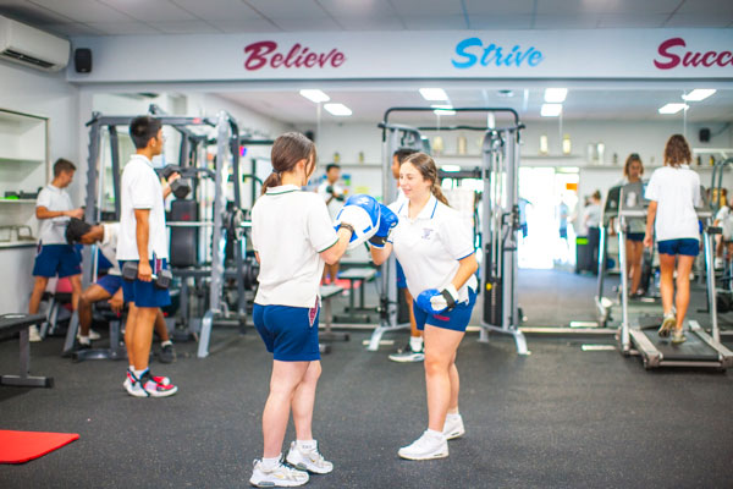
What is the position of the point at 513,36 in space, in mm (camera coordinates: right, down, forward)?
(1358, -1921, 5992)

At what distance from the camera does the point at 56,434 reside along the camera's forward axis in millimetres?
3295

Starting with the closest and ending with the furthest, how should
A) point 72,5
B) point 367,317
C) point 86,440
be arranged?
point 86,440 < point 72,5 < point 367,317

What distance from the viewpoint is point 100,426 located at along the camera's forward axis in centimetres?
347

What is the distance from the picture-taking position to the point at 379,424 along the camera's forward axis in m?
3.49

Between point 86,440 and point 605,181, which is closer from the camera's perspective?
point 86,440

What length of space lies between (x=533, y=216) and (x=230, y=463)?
12.7 ft

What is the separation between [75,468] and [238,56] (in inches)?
177

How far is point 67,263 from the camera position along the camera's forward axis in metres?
5.87

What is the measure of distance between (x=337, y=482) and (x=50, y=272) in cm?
416

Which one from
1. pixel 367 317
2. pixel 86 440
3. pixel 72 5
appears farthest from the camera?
pixel 367 317

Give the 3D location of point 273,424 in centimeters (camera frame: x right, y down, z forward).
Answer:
(-36, 70, 252)

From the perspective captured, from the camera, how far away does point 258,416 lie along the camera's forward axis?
12.0 feet

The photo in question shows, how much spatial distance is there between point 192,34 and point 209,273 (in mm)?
2607

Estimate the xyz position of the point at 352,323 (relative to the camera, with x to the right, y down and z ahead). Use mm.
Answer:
(-142, 799, 6586)

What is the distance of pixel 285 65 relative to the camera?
6.30 metres

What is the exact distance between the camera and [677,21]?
569cm

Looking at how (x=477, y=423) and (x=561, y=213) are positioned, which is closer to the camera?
(x=477, y=423)

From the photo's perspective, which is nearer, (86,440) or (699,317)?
(86,440)

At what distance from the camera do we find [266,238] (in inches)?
97.5

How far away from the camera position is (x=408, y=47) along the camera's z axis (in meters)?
6.16

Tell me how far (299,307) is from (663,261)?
147 inches

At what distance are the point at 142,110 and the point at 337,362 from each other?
4025mm
